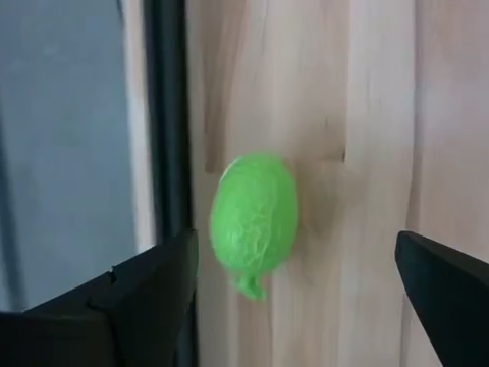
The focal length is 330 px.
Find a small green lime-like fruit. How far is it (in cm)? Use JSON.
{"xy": [253, 221], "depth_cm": 16.3}
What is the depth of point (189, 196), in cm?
21.7
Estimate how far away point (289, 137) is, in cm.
20.1
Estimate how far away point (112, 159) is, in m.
0.30
